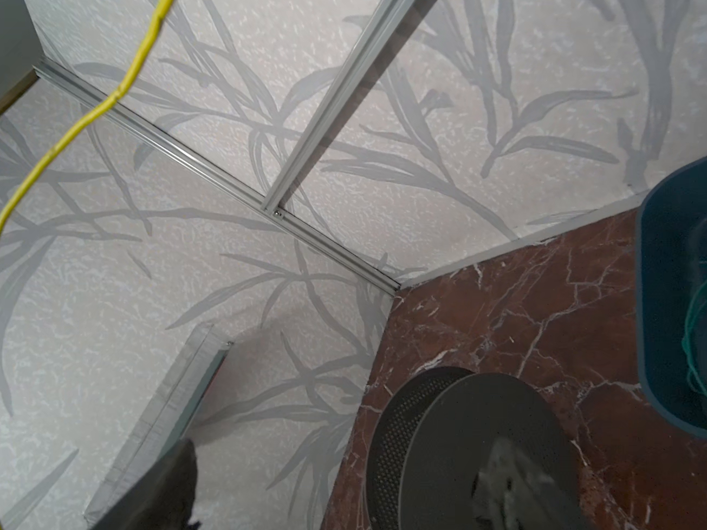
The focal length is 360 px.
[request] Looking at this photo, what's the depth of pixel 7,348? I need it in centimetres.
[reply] approximately 63.7 cm
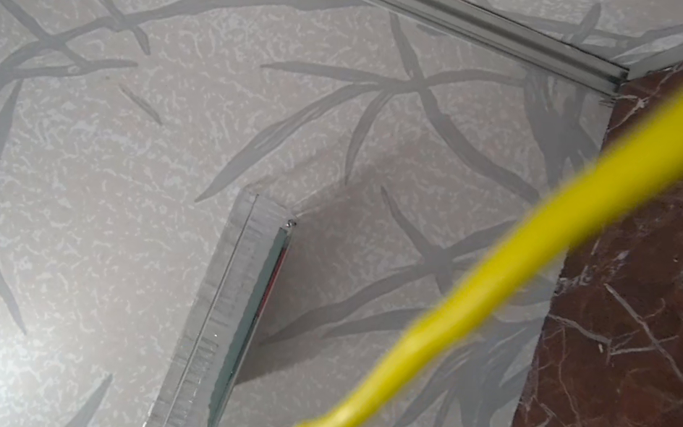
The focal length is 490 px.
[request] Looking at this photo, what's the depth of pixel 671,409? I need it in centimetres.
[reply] approximately 44.1 cm
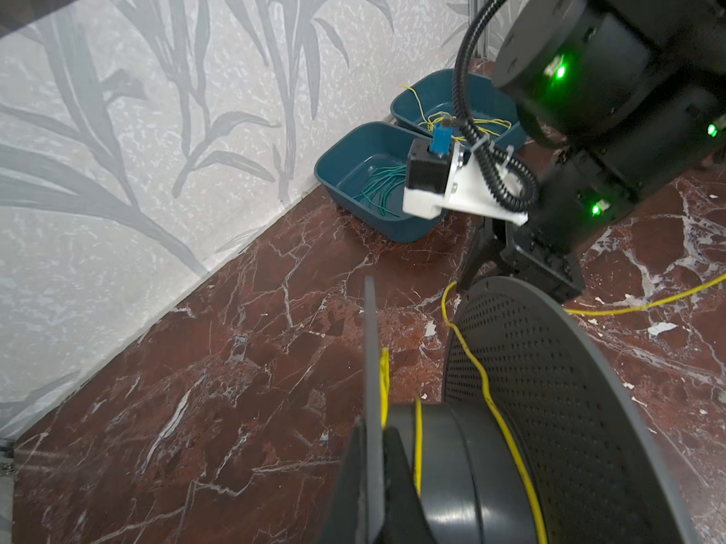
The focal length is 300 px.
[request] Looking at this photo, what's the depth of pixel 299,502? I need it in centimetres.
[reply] approximately 33.0 cm
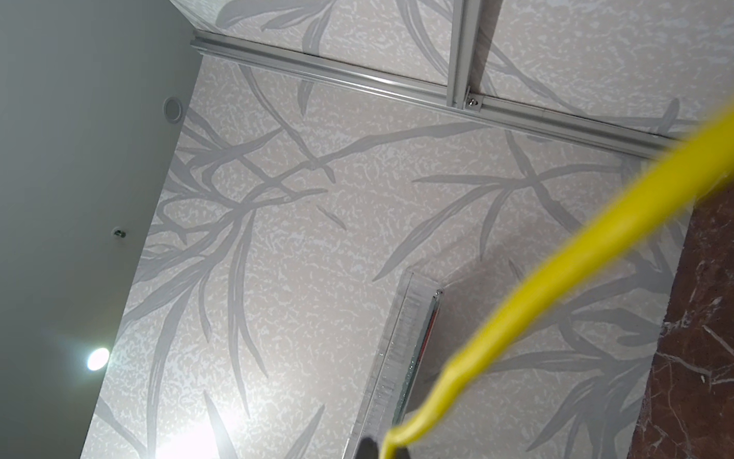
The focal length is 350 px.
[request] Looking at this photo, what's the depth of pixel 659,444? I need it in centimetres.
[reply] approximately 42.9 cm
